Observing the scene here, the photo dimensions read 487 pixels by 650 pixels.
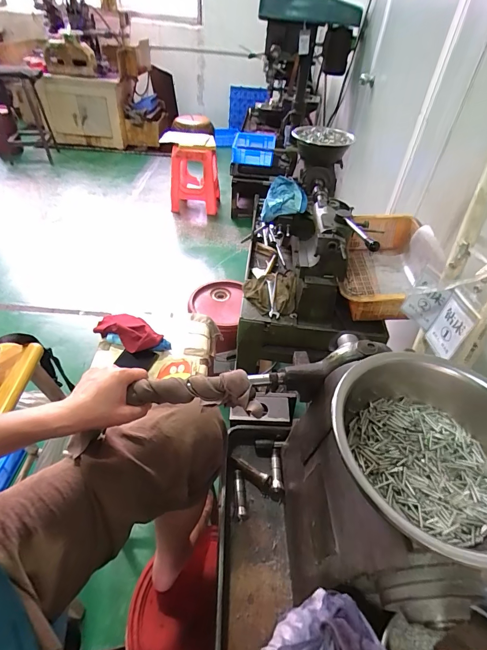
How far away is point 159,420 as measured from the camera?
507 millimetres

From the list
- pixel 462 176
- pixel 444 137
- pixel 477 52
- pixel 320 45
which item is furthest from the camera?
pixel 320 45

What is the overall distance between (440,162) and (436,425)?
1.15 metres

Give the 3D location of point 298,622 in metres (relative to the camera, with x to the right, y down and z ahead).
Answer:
(0.048, 0.260, 0.301)

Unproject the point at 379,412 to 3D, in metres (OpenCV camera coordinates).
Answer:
(0.142, 0.091, 0.358)

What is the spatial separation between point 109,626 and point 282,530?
28.61 inches

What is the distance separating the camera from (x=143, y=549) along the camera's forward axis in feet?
3.60

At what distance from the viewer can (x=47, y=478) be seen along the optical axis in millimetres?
426

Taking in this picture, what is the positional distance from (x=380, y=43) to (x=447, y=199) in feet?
2.31

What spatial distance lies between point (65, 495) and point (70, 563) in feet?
0.24

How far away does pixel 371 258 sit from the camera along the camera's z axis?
1.11m

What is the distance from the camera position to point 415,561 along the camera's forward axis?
28.1 centimetres

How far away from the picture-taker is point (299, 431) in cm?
52.9

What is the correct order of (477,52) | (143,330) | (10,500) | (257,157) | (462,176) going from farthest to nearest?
(257,157) → (462,176) → (477,52) → (143,330) → (10,500)

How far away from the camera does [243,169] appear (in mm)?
2709

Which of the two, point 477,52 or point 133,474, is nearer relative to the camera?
point 133,474

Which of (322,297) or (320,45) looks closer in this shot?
(322,297)

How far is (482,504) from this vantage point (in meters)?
0.29

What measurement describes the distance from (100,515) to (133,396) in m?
0.15

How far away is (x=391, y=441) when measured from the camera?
0.33 m

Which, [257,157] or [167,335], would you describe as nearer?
[167,335]

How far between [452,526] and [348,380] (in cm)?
13.9

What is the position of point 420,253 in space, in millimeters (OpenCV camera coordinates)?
(527, -212, 1024)
